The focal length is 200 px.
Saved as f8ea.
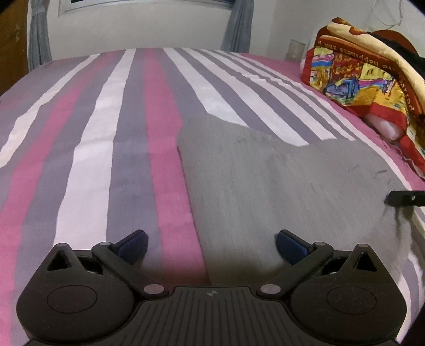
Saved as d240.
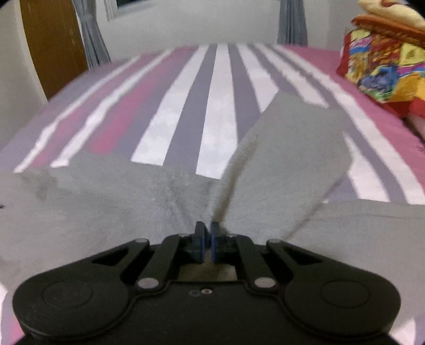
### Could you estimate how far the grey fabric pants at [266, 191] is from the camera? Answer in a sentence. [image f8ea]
Its depth is about 19.0 cm.

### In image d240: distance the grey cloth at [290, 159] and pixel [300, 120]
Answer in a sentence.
I'd say 9.7 cm.

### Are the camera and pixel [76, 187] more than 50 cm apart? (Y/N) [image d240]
N.

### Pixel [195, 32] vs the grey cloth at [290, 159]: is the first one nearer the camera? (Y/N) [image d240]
N.

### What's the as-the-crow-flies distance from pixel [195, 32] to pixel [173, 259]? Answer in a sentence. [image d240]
My estimate is 181.0 cm.

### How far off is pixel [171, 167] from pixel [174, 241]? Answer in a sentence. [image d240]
My estimate is 15.4 cm.

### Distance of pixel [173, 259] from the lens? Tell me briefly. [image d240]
7.4 cm from the camera.

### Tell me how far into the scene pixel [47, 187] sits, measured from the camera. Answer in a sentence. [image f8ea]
I'd estimate 16.4 cm.

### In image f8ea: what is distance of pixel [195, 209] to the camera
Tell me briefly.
17.7 cm or so.

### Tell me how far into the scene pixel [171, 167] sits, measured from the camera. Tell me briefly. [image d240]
Around 23.6 cm.

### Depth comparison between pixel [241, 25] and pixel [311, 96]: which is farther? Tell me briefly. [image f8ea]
Probably pixel [241, 25].

